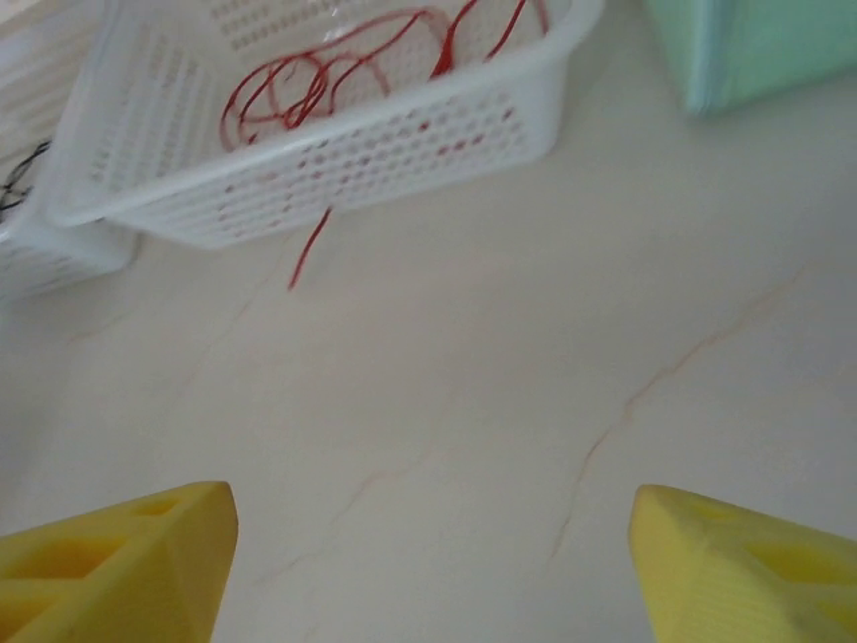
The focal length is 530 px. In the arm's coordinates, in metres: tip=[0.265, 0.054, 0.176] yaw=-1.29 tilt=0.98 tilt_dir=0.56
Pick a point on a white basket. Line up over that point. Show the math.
White basket: pixel (150, 168)
Where the gripper would land: (572, 550)
Error right in the image ~ -0.271 m
Error up in the image ~ 0.260 m
Image right, in the arm's axes = (cos(yaw), sin(yaw)) = (cos(-1.29), sin(-1.29)) = (0.277, -0.961)
Image up, in the arm's axes = (-sin(yaw), cos(yaw)) = (0.961, 0.277)
Move = error right * image right + error up * image up = -0.271 * (0.277, -0.961) + 0.260 * (0.961, 0.277) = (0.175, 0.332) m
Target = tip + move = (0.265, 0.054) + (0.175, 0.332) = (0.440, 0.386) m
Distance to move = sqrt(0.175**2 + 0.332**2) = 0.375 m
Lined up to begin with (within 0.02 m)? 0.375 >= 0.02, so no
